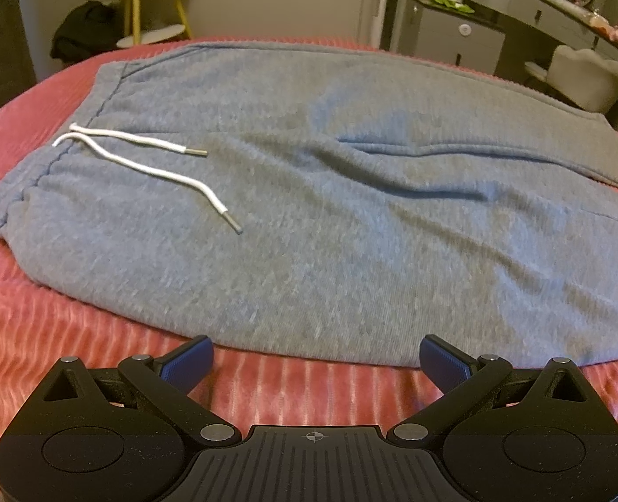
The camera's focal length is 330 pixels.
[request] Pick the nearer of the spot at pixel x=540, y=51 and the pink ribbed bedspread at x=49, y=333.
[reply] the pink ribbed bedspread at x=49, y=333
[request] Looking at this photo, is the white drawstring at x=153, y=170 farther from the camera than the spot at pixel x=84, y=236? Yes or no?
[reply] yes
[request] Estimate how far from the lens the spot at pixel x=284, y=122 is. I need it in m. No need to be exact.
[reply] 0.29 m
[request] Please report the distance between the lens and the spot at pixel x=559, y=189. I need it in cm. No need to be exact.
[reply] 28 cm
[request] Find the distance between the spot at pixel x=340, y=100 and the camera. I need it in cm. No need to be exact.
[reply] 33 cm
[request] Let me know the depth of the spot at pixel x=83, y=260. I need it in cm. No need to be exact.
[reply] 19 cm
